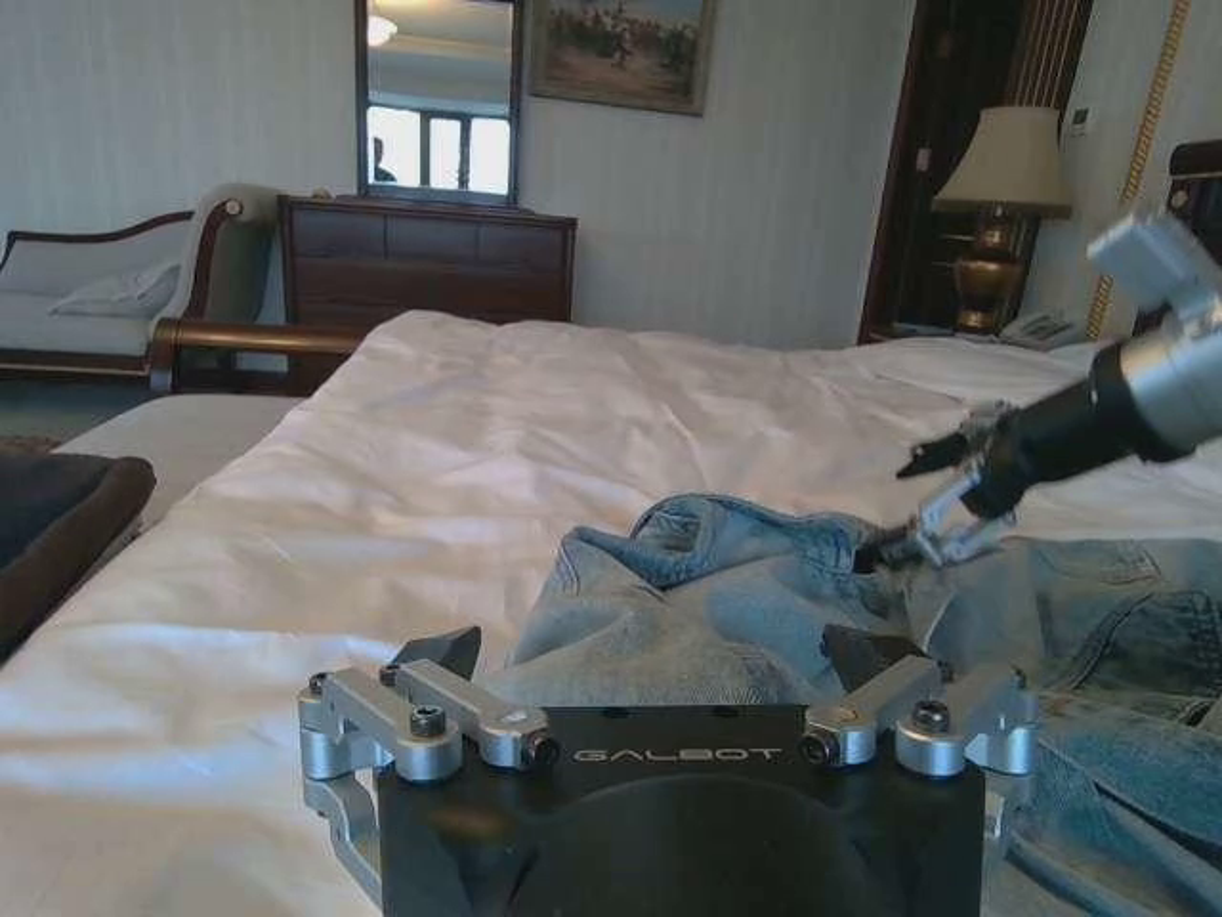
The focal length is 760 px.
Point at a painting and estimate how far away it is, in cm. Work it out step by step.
Location: (613, 52)
Endpoints: (534, 53), (708, 57)
Apparent span = √((708 − 534)² + (57 − 53)²) = 174 px
True span ≈ 77.8 cm
Depth = focal length × true span / apparent span = 760 × 77.8 / 174 = 339.8 cm
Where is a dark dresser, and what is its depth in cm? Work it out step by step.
Location: (367, 258)
Endpoints: (285, 262), (571, 262)
Apparent span = 571 − 285 = 286 px
True span ≈ 112.2 cm
Depth = focal length × true span / apparent span = 760 × 112.2 / 286 = 298.2 cm
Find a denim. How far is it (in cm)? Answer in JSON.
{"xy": [707, 606], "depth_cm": 37.9}
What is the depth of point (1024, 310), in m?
2.686
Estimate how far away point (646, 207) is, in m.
3.543
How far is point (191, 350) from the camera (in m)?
1.708
